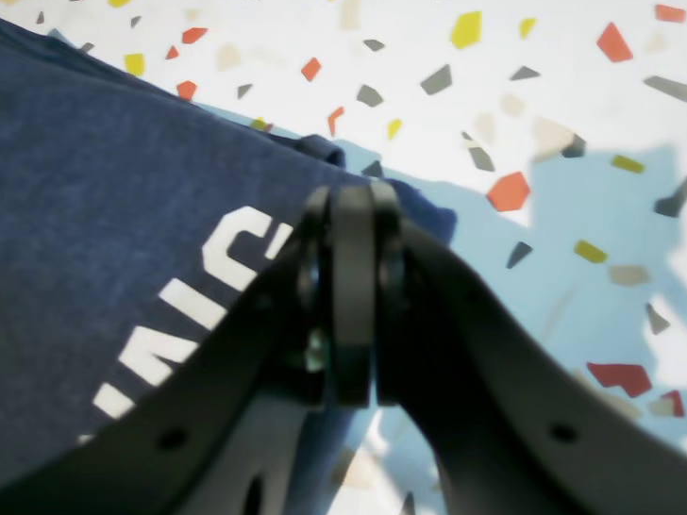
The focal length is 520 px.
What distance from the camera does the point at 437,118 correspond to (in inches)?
7.22

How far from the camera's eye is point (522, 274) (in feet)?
0.555

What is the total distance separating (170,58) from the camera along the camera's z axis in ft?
0.709

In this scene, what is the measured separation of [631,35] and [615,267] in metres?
0.080

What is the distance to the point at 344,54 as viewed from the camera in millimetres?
196

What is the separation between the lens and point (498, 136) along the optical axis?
0.177 meters

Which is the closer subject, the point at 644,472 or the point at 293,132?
the point at 644,472

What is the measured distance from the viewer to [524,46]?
0.178m

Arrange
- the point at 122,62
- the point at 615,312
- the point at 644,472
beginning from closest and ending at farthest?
the point at 644,472
the point at 615,312
the point at 122,62

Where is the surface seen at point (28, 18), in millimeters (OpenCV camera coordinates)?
(-146, -112, 239)

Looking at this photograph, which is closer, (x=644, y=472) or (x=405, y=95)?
(x=644, y=472)

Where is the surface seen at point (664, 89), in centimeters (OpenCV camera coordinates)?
(10.7, -5.6, 16.4)

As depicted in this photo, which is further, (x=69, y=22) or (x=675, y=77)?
(x=69, y=22)

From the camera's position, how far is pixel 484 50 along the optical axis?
182 mm

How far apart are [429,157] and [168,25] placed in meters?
0.128

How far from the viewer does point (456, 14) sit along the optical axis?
0.610 ft

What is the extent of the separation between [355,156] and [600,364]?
0.108 metres

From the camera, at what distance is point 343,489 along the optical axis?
0.177 meters

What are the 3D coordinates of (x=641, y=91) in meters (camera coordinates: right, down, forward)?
(0.100, -0.055, 0.166)

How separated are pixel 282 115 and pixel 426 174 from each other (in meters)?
0.062

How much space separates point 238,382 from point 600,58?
167mm

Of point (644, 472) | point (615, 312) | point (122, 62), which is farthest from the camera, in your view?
point (122, 62)

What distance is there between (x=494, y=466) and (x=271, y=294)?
0.041 metres
